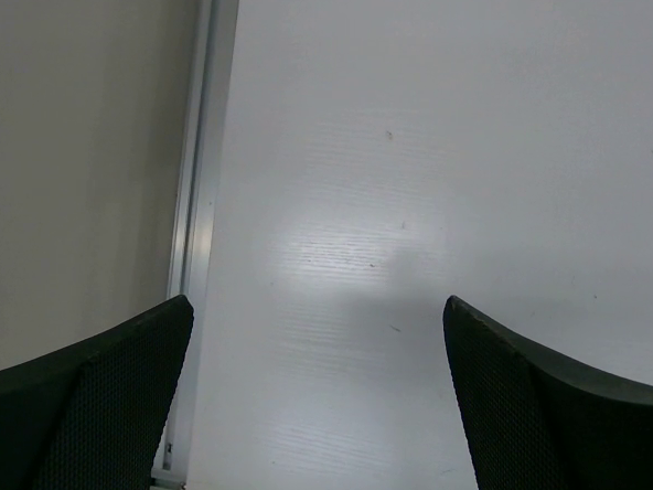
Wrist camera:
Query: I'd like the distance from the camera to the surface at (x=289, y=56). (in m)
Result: Approx. 0.402 metres
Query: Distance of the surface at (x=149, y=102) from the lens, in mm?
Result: Approx. 433 millimetres
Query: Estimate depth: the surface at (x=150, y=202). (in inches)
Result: Approx. 16.8 inches
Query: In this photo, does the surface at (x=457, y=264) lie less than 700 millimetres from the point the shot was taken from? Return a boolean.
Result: True
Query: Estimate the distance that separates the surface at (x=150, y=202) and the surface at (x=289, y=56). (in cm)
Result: Approx. 19.3 centimetres
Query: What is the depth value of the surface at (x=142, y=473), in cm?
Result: Approx. 10.9 centimetres
